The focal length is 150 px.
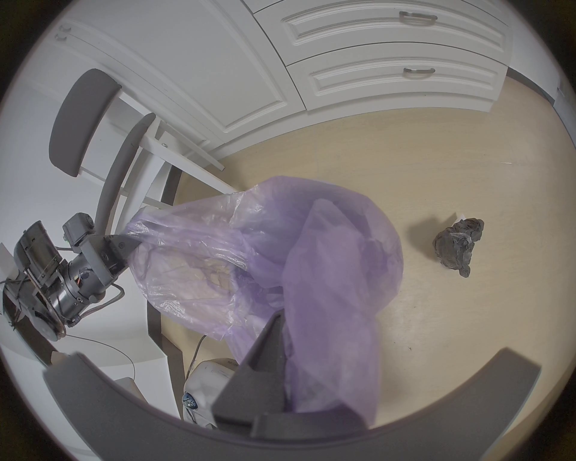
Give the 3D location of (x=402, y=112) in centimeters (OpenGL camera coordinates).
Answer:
(41.7, 43.5, -40.0)

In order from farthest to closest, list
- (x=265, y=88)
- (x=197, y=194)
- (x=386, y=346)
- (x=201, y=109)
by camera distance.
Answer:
(x=197, y=194) > (x=201, y=109) > (x=265, y=88) > (x=386, y=346)

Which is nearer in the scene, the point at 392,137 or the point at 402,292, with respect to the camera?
the point at 402,292

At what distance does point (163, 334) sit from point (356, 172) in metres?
1.348

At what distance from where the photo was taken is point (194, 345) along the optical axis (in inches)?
22.63

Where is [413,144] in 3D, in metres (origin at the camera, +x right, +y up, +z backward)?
(0.396, 0.274, -0.370)

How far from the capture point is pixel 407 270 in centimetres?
32.1

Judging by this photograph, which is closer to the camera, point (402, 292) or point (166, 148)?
point (166, 148)

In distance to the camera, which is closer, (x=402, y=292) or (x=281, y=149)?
(x=402, y=292)

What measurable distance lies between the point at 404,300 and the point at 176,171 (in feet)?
4.652

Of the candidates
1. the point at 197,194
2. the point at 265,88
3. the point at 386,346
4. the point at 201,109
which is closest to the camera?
the point at 386,346

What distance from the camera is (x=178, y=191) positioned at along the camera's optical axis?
0.934 meters

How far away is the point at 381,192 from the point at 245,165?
570 mm

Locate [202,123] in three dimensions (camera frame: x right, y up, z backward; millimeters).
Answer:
(-352, 445, -511)

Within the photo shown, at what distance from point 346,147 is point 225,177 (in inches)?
21.99

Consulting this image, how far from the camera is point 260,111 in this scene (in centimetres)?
48.6

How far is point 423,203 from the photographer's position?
1.092 feet

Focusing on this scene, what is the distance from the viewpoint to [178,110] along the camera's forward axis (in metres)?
0.428

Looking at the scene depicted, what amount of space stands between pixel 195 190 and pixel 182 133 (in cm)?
34.5

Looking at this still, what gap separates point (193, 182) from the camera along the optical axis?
857 mm

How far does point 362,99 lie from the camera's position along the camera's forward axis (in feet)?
1.334

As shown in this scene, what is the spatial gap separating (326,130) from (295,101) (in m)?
0.157

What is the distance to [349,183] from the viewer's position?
0.440m
